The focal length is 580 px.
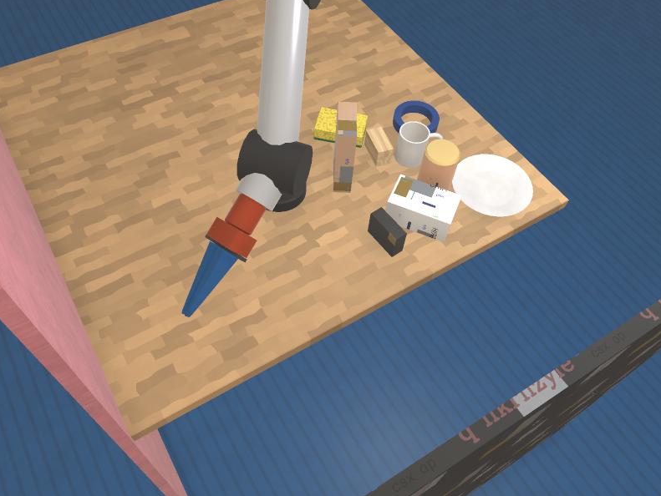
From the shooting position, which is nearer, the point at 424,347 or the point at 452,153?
the point at 452,153

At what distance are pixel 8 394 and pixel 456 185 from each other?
4.660 ft

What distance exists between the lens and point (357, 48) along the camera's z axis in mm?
1536

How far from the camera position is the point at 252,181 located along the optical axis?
91.8 cm

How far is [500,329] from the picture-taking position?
75.11 inches

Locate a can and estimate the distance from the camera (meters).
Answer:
(439, 164), 1.174 meters

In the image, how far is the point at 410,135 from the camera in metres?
1.31

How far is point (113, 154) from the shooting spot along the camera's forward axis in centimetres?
129.2

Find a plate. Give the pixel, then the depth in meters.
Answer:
(492, 185), 1.285 meters

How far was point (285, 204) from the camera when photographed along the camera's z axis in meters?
1.20

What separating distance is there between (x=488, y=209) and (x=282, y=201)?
438 millimetres

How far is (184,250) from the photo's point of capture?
1.16 metres

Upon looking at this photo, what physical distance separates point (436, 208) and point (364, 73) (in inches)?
19.67

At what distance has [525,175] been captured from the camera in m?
1.29

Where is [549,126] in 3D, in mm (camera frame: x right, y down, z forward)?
(922, -512, 2449)

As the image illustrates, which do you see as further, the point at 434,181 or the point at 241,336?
the point at 434,181

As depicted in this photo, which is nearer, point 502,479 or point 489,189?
point 489,189

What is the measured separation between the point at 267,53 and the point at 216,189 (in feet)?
1.35

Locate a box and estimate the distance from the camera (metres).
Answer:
(386, 231), 1.136 metres

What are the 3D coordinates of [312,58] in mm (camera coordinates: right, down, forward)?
(-45, -489, 1503)
